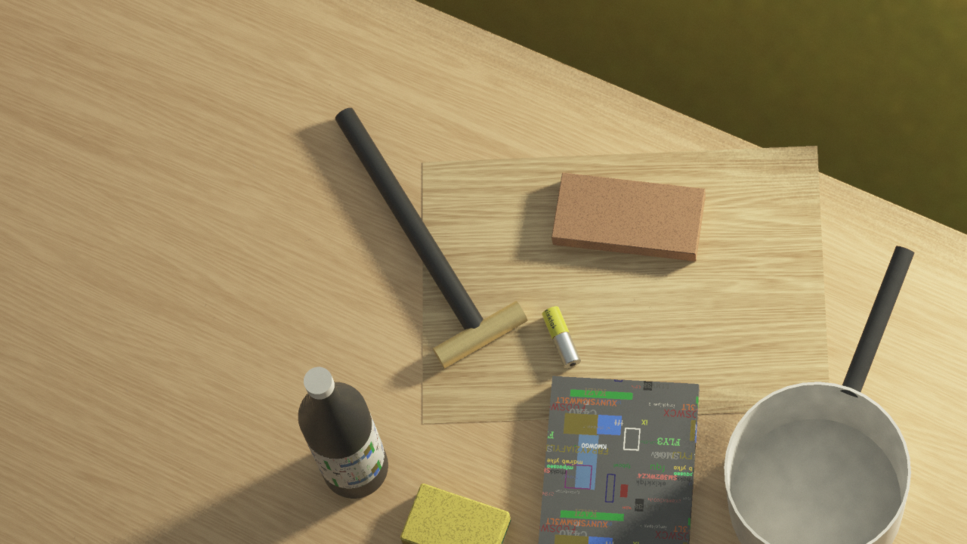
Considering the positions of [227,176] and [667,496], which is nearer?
[667,496]

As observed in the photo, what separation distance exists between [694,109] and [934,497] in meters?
0.99

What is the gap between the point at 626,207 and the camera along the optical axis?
345.6 cm

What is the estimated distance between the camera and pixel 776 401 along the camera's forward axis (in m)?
3.29

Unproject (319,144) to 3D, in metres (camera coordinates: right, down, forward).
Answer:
(-0.194, -0.150, 3.547)

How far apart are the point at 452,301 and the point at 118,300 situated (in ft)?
1.30

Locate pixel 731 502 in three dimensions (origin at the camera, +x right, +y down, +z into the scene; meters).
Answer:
(0.267, 0.248, 3.226)

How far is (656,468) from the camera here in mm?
3342

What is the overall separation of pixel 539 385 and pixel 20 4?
0.81 m

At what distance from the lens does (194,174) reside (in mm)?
3547

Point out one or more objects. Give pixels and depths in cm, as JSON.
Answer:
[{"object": "bottle", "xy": [341, 436], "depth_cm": 320.2}, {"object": "box", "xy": [628, 217], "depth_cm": 345.2}]

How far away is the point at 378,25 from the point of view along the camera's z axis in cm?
359.6

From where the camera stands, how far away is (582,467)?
3350 millimetres

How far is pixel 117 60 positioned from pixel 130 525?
0.58 metres

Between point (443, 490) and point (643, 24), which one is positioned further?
point (643, 24)

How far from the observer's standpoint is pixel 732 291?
3.43 m

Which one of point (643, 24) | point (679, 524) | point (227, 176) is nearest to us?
point (679, 524)

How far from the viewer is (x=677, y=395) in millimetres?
3371
